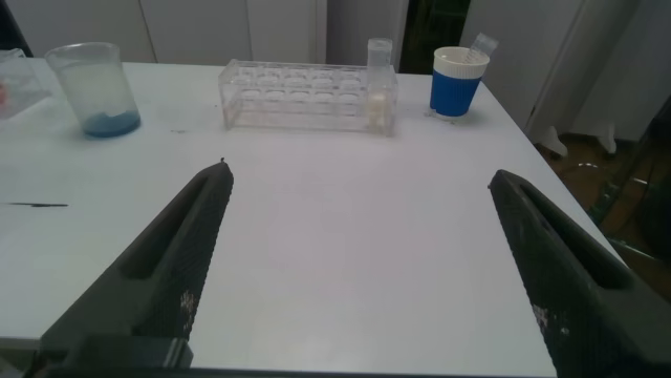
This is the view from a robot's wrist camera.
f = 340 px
The distance from the camera to the surface at (553,49) is 4.5 feet.
The scene depth at the surface at (519,38) is 4.5 feet.
The actual distance between the surface at (519,38) and the surface at (617,81) is close to 2.1 feet.
Measured from the camera, the surface at (617,81) is 5.3 feet away.
Looking at the surface at (51,251) and the surface at (317,335), what sits nearer the lens is the surface at (317,335).
The distance from the surface at (553,49) to the surface at (51,251) is 5.5 feet.
